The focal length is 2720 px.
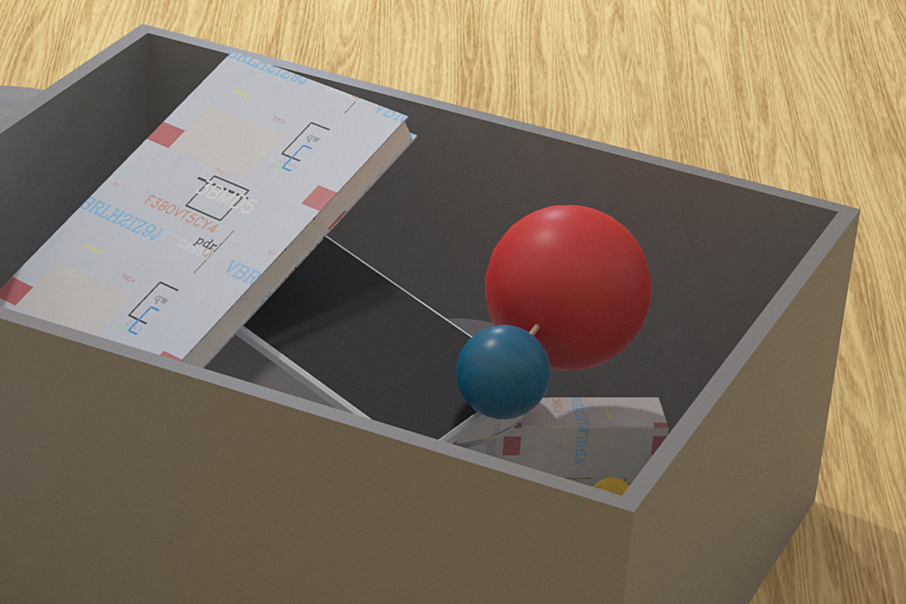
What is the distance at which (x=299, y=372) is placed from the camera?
1.257m

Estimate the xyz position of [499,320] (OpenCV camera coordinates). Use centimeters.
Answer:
(2.2, 0.9, 127.4)

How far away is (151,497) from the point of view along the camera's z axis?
3.879ft

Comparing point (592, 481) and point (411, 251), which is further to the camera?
point (411, 251)

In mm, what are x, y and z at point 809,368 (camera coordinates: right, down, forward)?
(171, 32, 1304)

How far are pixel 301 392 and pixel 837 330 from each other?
0.967 feet

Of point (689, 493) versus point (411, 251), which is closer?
point (689, 493)

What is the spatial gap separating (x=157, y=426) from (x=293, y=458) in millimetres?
65

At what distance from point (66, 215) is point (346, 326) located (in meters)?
0.208

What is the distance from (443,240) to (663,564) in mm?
324

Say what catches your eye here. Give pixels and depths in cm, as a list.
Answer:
- ball (503, 372): 121.2 cm

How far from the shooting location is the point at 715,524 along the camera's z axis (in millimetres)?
1210

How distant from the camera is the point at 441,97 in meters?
1.791

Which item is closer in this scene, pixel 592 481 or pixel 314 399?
pixel 592 481

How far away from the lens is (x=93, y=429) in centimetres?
118.0

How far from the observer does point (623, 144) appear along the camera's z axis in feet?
5.732

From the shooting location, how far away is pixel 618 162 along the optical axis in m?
1.353

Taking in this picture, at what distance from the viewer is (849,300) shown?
1587 millimetres
